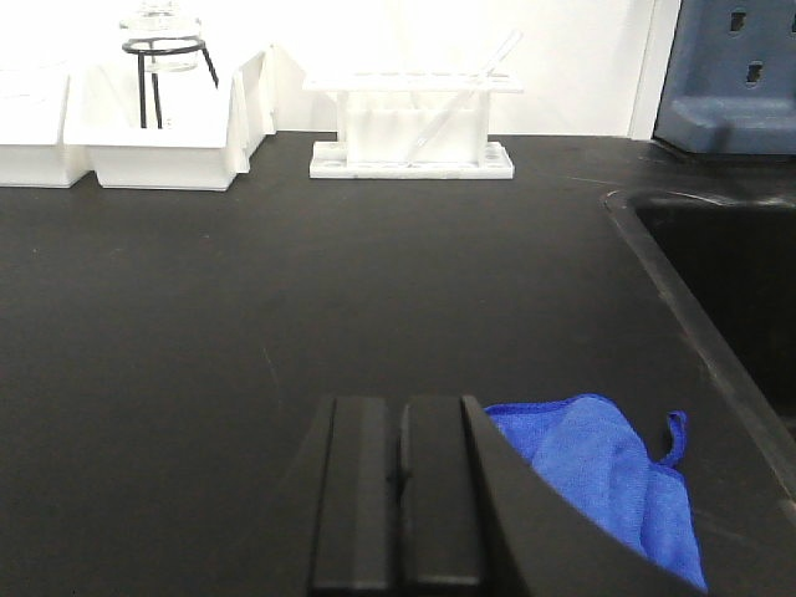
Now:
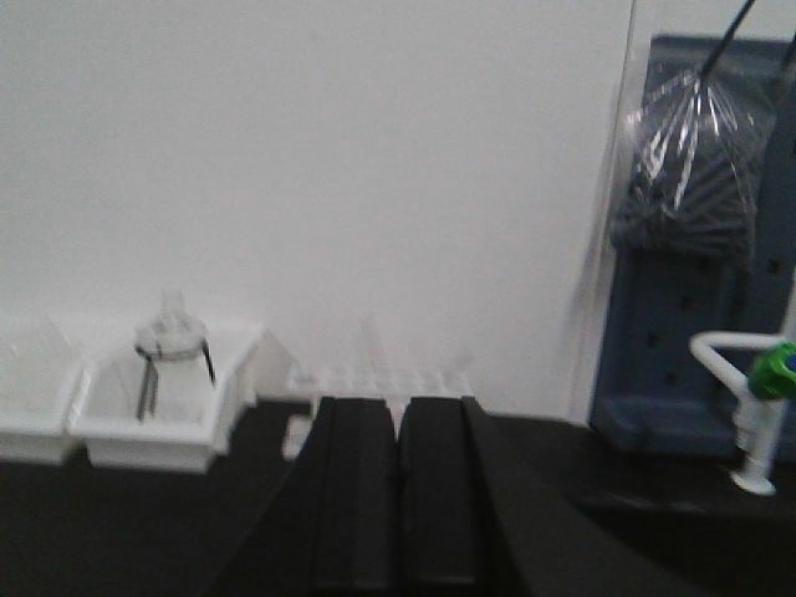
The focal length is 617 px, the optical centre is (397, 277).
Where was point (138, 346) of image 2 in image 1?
[127, 46]
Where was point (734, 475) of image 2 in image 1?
out of view
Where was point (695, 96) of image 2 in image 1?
out of view
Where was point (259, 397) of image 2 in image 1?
[277, 129]
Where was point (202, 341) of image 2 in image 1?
[200, 40]
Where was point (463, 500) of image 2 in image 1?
on the gripper
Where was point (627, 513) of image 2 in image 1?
[699, 207]
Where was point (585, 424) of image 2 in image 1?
[648, 138]
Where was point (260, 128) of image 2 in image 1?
out of view
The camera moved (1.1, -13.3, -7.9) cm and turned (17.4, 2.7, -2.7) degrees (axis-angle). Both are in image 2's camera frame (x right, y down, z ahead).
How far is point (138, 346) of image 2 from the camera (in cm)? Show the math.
In image 1: (127, 46)
Lens distortion: small
Without the rotation = (127, 46) rotated by (-17.4, -2.7, 2.7) degrees = (117, 228)
Disparity in y = 228 - 346 = -118 px
Pixels from centre = 228 - 277 = -49 px
Depth = (focal length * move down - pixels from centre * move ahead) / disparity = (617 * (-13.3) - (-49) * (-7.9)) / (-118) = (-8206.1 - 387.1) / (-118) = -8593.2 / (-118) = 72.8 cm
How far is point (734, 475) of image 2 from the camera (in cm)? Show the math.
In image 1: out of view, so can't triangulate
Estimated depth: about 74.1 cm
